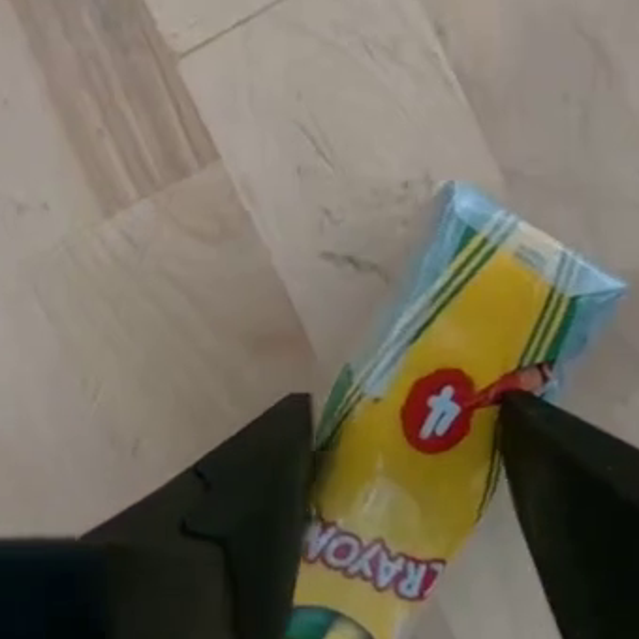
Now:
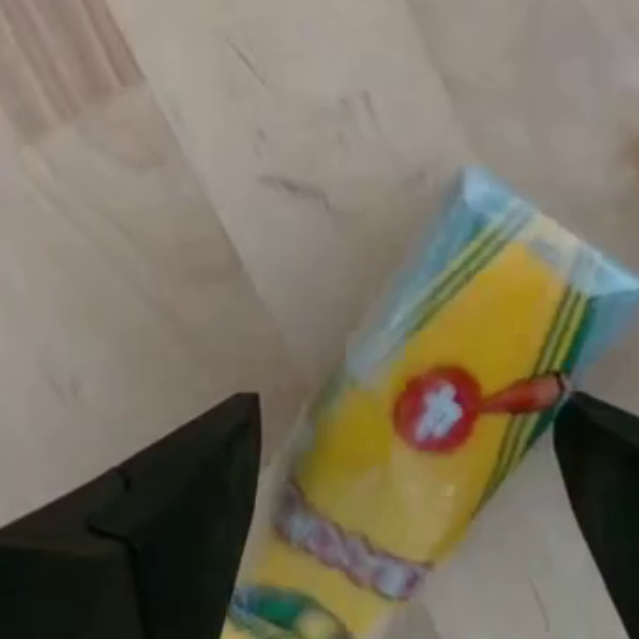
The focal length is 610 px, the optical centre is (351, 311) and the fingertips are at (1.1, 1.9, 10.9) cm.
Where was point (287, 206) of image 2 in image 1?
[350, 281]
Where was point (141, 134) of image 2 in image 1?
[215, 209]
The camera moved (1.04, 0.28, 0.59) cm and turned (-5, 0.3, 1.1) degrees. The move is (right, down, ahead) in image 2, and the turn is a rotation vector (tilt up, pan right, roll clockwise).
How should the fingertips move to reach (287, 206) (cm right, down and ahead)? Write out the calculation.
In image 1: (350, 281)
Lens distortion: small
Corrected for the turn = (350, 281) rotated by (5, -0.3, -1.1) degrees = (346, 227)
Disparity in x = 346 - 287 = 59 px
Pixels from centre = 346 - 351 = -5 px
Depth = (focal length * move right - pixels from centre * move ahead) / disparity = (610 * 1.04 - (-5) * 0.59) / 59 = (634.4 - (-2.95)) / 59 = 637.35 / 59 = 10.8 cm
Right of the camera = (x - centre x) * depth / focal length = (287 - 351) * 10.8 / 610 = -1.1 cm
Down from the camera = (y - centre y) * depth / focal length = (206 - 311) * 10.8 / 610 = -1.9 cm
From the fingertips = (right, down, depth) - fingertips = (-1.1, -1.9, 10.8) - (1.1, 1.9, 10.9) = (-2.2, -3.8, -0.1) cm
Is that point where the fingertips would close? no
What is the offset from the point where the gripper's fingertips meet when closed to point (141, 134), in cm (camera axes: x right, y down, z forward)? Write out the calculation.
In image 1: (215, 209)
Lens distortion: small
Corrected for the turn = (215, 209) rotated by (5, -0.3, -1.1) degrees = (207, 156)
Disparity in x = 207 - 141 = 66 px
Pixels from centre = 207 - 351 = -144 px
Depth = (focal length * move right - pixels from centre * move ahead) / disparity = (610 * 1.04 - (-144) * 0.59) / 66 = (634.4 - (-84.96)) / 66 = 719.36 / 66 = 10.9 cm
Right of the camera = (x - centre x) * depth / focal length = (141 - 351) * 10.9 / 610 = -3.8 cm
Down from the camera = (y - centre y) * depth / focal length = (134 - 311) * 10.9 / 610 = -3.2 cm
From the fingertips = (right, down, depth) - fingertips = (-3.8, -3.2, 10.9) - (1.1, 1.9, 10.9) = (-4.9, -5.1, 0.0) cm
Is that point where the fingertips would close? no
